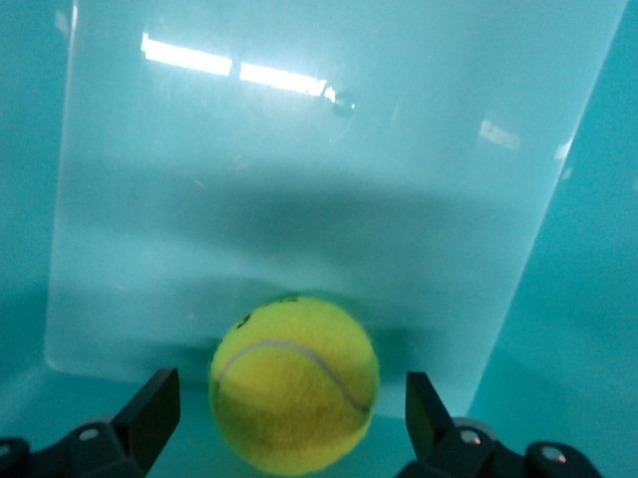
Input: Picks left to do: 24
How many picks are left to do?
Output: There are 24 picks left to do.
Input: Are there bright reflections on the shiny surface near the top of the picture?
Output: Yes, bright white reflections show on the surface near the top.
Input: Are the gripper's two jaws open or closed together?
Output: The gripper's jaws are open, with a wide gap between them.
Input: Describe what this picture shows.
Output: A yellow-green tennis ball sits between the two black jaws of a gripper, inside a shiny turquoise plastic container.
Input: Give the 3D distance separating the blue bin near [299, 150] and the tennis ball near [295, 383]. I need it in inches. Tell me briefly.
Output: Best guess: 3.8 inches.
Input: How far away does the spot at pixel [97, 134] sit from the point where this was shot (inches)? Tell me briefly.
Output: 6.2 inches, roughly.
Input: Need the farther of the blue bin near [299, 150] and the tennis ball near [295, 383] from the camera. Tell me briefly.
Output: The blue bin sits farther back.
